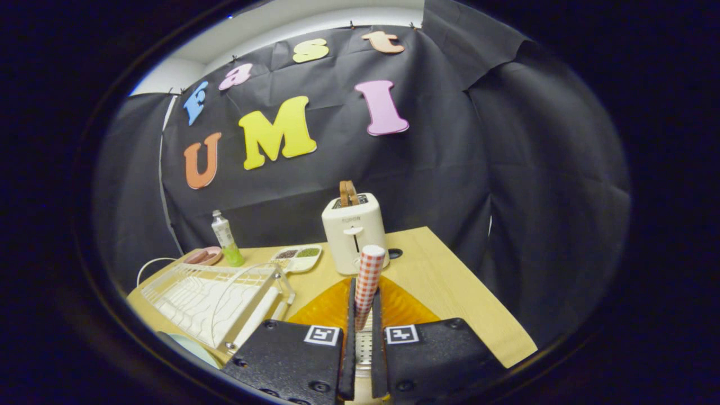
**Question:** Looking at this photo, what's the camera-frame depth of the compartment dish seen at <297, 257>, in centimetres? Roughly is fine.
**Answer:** Depth: 47 centimetres.

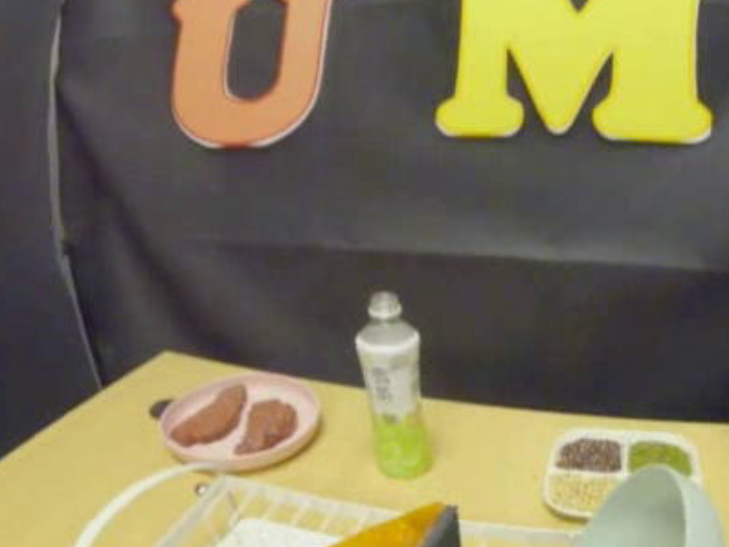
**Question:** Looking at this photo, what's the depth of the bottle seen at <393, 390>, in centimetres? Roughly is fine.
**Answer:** Depth: 57 centimetres.

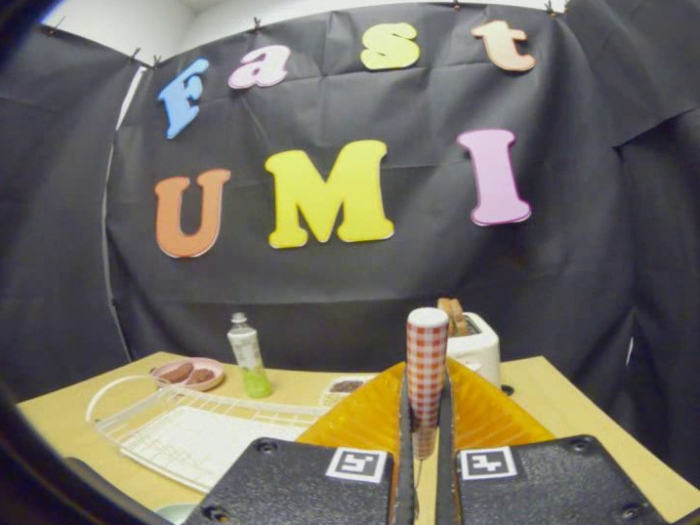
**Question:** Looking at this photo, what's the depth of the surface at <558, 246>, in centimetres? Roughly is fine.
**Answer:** Depth: 72 centimetres.

